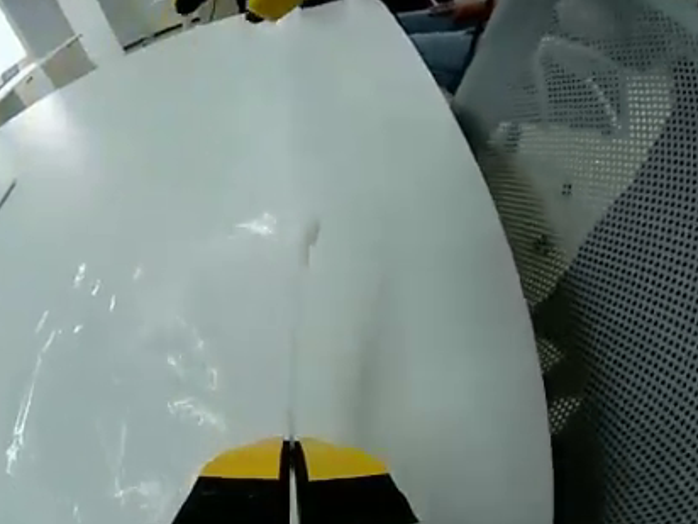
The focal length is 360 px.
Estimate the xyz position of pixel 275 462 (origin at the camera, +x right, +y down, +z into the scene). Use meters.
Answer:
(-0.018, 0.055, 0.086)

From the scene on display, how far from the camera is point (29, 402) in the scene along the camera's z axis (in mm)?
157

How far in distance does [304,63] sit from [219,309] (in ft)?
1.029

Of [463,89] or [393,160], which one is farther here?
[463,89]

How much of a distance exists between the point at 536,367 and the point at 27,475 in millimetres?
302

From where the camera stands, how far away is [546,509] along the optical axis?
0.362ft

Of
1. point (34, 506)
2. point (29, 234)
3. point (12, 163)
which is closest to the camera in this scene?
point (34, 506)

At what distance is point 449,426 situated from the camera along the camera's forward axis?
141 millimetres

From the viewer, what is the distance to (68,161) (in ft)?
1.125

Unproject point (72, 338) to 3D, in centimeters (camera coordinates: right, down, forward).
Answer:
(-18.6, 5.2, 18.7)

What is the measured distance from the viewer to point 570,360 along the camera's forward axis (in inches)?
6.26

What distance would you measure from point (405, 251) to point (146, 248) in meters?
0.176

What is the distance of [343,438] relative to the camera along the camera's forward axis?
14.3 cm

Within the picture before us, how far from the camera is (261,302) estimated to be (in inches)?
7.43

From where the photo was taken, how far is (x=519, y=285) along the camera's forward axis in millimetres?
176

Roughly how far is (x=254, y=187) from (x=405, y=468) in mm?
202

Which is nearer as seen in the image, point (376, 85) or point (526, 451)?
point (526, 451)

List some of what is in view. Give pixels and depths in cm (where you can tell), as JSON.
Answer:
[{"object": "white table", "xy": [412, 204], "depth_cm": 21.7}, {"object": "clear plastic zip bag", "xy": [141, 346]}, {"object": "grey mesh chair", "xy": [649, 289]}]
